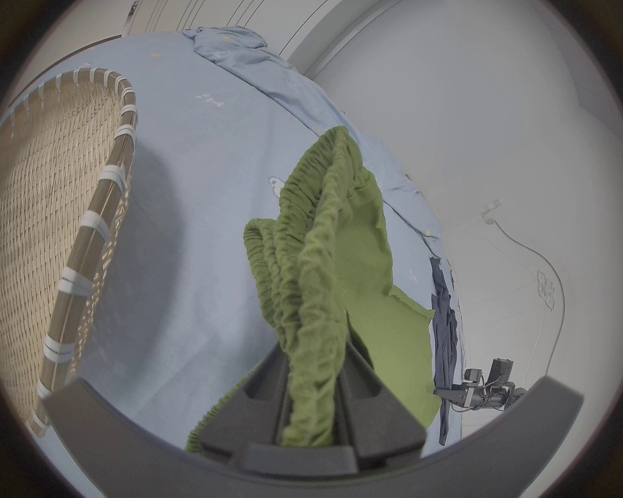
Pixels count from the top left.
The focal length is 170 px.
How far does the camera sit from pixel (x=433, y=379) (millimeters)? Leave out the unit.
325

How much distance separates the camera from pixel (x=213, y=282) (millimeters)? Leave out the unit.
128

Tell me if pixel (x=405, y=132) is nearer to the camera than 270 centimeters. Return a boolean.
true

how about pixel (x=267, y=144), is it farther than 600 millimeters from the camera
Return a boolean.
false

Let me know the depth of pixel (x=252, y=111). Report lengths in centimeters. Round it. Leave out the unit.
26

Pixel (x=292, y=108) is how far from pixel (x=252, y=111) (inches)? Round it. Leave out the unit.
6

